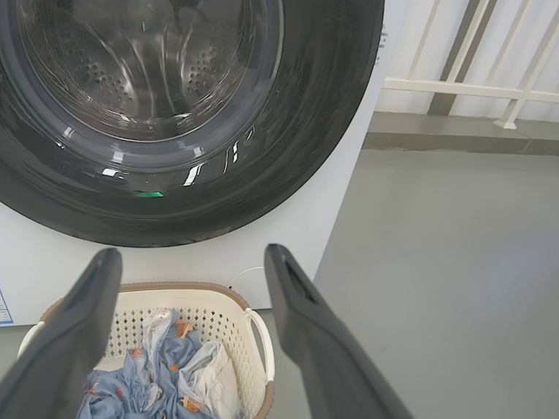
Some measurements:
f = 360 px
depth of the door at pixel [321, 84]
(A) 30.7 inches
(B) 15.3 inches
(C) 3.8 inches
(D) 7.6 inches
(B) 15.3 inches
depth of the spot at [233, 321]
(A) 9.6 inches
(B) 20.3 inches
(B) 20.3 inches
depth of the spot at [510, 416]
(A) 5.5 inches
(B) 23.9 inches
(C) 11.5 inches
(B) 23.9 inches
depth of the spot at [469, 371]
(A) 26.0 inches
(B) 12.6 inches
(A) 26.0 inches
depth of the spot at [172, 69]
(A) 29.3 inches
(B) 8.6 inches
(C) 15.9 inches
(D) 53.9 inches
(C) 15.9 inches
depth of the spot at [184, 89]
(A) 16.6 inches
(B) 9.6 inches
(A) 16.6 inches
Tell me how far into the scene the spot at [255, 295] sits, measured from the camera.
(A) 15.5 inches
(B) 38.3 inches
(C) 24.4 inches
(C) 24.4 inches
